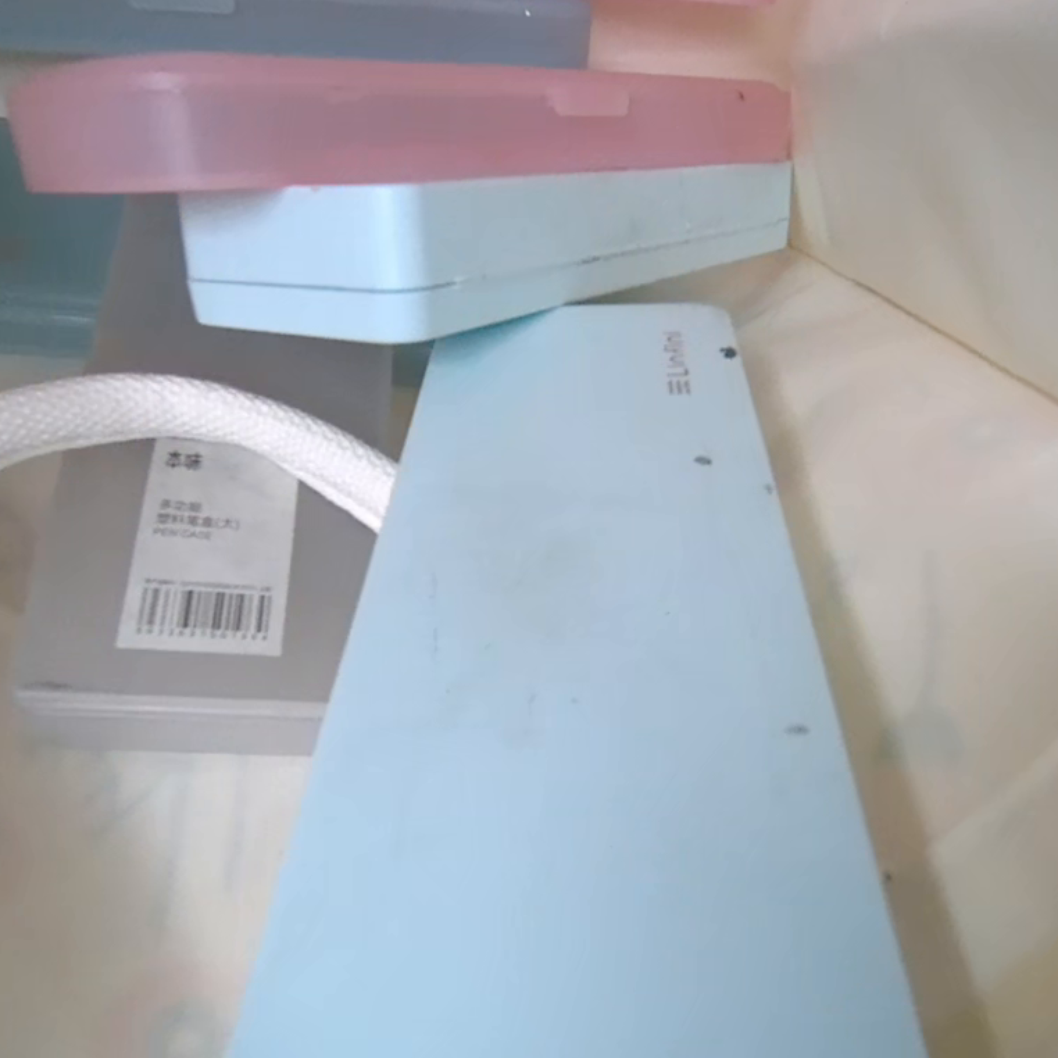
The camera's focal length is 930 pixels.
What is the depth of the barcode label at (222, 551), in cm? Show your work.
Actual size ≈ 2.9 cm
Opposite edges: (133, 542), (290, 559)
Size in the image = √((290 - 133)² + (559 - 542)²) = 158 px
Depth = focal length × actual size / size in the image = 930 × 2.9 / 158 = 17.1 cm
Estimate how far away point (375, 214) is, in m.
0.149
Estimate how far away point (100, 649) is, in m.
0.167
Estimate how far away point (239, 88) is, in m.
0.142
